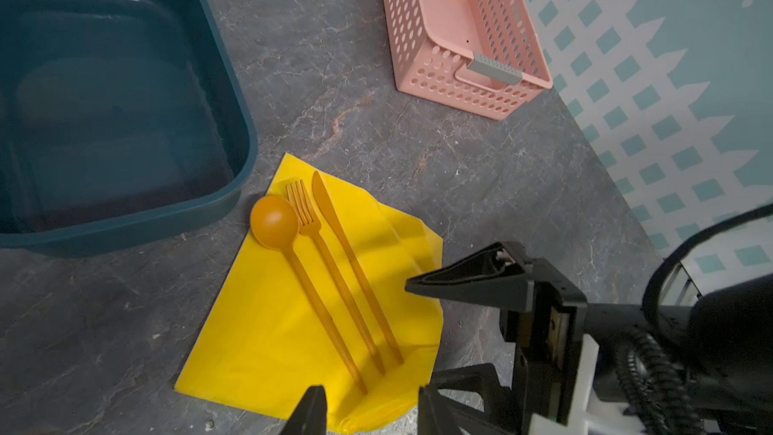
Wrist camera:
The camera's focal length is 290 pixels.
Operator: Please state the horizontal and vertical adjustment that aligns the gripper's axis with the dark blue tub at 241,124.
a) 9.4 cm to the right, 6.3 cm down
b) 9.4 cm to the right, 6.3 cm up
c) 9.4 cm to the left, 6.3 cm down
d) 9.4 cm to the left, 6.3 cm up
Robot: d) 9.4 cm to the left, 6.3 cm up
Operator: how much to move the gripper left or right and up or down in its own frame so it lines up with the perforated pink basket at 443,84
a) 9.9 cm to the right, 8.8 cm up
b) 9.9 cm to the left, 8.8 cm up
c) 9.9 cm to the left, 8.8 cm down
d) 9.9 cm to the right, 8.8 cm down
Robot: a) 9.9 cm to the right, 8.8 cm up
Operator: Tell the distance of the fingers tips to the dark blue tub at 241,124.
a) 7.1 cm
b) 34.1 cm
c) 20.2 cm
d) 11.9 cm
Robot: c) 20.2 cm
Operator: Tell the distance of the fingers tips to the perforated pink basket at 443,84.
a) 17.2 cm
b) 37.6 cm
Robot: b) 37.6 cm
